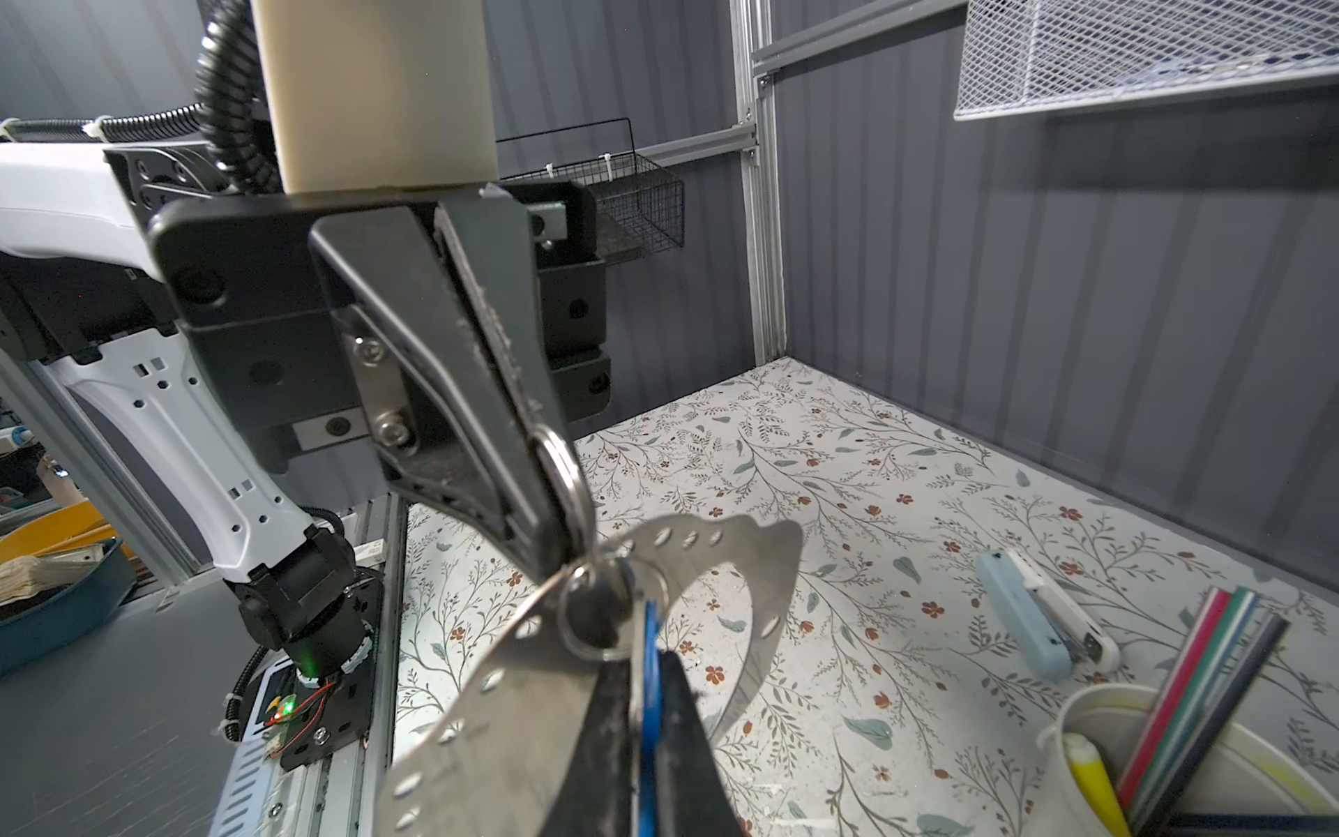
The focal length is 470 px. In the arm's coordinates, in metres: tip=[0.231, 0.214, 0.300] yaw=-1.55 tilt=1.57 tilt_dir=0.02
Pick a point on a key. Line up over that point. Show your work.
Key: at (649, 653)
Where the gripper would land: (640, 676)
Gap right in the picture ≈ 0.003 m
Gap up in the picture ≈ -0.004 m
Picture right, in the arm's axes = (cos(yaw), sin(yaw)) = (cos(-1.55), sin(-1.55)) = (0.021, -1.000)
Picture up, in the arm's axes = (-sin(yaw), cos(yaw)) = (1.000, 0.021)
Move = gap right × picture right + gap up × picture up = 0.003 × (0.021, -1.000) + (-0.004) × (1.000, 0.021) = (-0.004, -0.003) m
Goal = tip + move = (0.231, 0.214) + (-0.004, -0.003) = (0.227, 0.211) m
Length of the move = √((-0.004)² + (-0.003)²) = 0.005 m
Lined up to begin with (within 0.02 m)? 0.005 < 0.02, so yes
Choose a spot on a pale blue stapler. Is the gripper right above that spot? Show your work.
Pale blue stapler: at (1036, 616)
Where the gripper would land: (640, 676)
Gap right in the picture ≈ 0.271 m
Gap up in the picture ≈ 0.193 m
Picture right, in the arm's axes = (cos(yaw), sin(yaw)) = (cos(-1.55), sin(-1.55)) = (0.021, -1.000)
Picture up, in the arm's axes = (-sin(yaw), cos(yaw)) = (1.000, 0.021)
Move = gap right × picture right + gap up × picture up = 0.271 × (0.021, -1.000) + 0.193 × (1.000, 0.021) = (0.199, -0.267) m
Goal = tip + move = (0.231, 0.214) + (0.199, -0.267) = (0.430, -0.053) m
Length of the move = √(0.199² + (-0.267)²) = 0.333 m
Lined up (within 0.02 m)? 0.333 ≥ 0.02, so no
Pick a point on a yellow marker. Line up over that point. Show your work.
Yellow marker: at (1093, 775)
Where the gripper would land: (640, 676)
Gap right in the picture ≈ 0.187 m
Gap up in the picture ≈ 0.062 m (as if seen from straight overhead; perspective puts the point's pixel below the landing spot)
Picture right, in the arm's axes = (cos(yaw), sin(yaw)) = (cos(-1.55), sin(-1.55)) = (0.021, -1.000)
Picture up, in the arm's axes = (-sin(yaw), cos(yaw)) = (1.000, 0.021)
Move = gap right × picture right + gap up × picture up = 0.187 × (0.021, -1.000) + 0.062 × (1.000, 0.021) = (0.066, -0.186) m
Goal = tip + move = (0.231, 0.214) + (0.066, -0.186) = (0.297, 0.028) m
Length of the move = √(0.066² + (-0.186)²) = 0.197 m
Lined up to begin with (within 0.02 m)? 0.197 ≥ 0.02, so no
